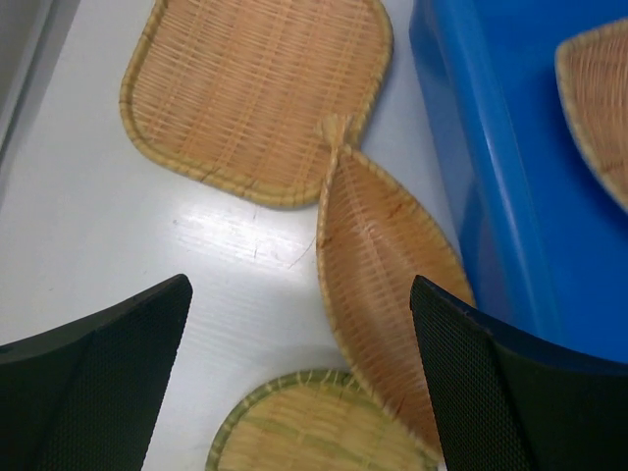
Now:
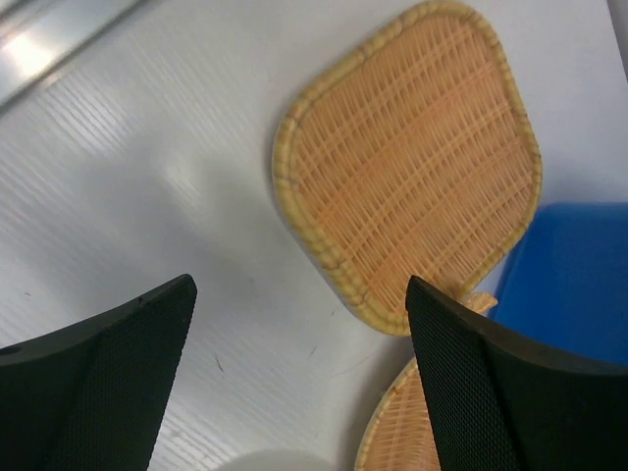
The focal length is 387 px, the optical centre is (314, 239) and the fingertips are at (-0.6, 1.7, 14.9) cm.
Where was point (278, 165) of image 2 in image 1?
[130, 134]
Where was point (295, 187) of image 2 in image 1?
[150, 142]
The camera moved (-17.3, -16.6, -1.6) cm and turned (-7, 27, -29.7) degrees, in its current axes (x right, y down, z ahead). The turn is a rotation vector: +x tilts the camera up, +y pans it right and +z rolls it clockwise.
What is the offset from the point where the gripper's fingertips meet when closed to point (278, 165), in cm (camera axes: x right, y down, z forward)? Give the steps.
Match in image 1: (130, 134)
Lens distortion: small
Corrected for the turn = (130, 134) rotated by (7, -27, 29.7) degrees = (-51, -153)
Parallax in x = -51 − 278 = -329 px
Pixels from centre = -51 − 314 = -365 px
Depth = (focal length × move right − pixels from centre × move ahead) ÷ parallax = (387 × (-17.3) − (-365) × (-1.6)) ÷ (-329) = (-6695.1 − 584) ÷ (-329) = -7279.1 ÷ (-329) = 22.1 cm
Right of the camera = (x − centre x) × depth ÷ focal length = (278 − 314) × 22.1 ÷ 387 = -2.1 cm
Down from the camera = (y − centre y) × depth ÷ focal length = (165 − 239) × 22.1 ÷ 387 = -4.2 cm
From the fingertips = (right, down, depth) − fingertips = (-2.1, -4.2, 22.1) − (-0.6, 1.7, 14.9) = (-1.5, -5.9, 7.2) cm
Between the fingers? no
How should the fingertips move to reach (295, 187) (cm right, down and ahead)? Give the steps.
Match in image 1: (150, 142)
Lens distortion: small
Corrected for the turn = (150, 142) rotated by (7, -27, 29.7) degrees = (-22, -117)
Parallax in x = -22 − 295 = -317 px
Pixels from centre = -22 − 314 = -336 px
Depth = (focal length × move right − pixels from centre × move ahead) ÷ parallax = (387 × (-17.3) − (-336) × (-1.6)) ÷ (-317) = (-6695.1 − 537.6) ÷ (-317) = -7232.7 ÷ (-317) = 22.8 cm
Right of the camera = (x − centre x) × depth ÷ focal length = (295 − 314) × 22.8 ÷ 387 = -1.1 cm
Down from the camera = (y − centre y) × depth ÷ focal length = (187 − 239) × 22.8 ÷ 387 = -3.1 cm
From the fingertips = (right, down, depth) − fingertips = (-1.1, -3.1, 22.8) − (-0.6, 1.7, 14.9) = (-0.5, -4.8, 7.9) cm
Between the fingers? no
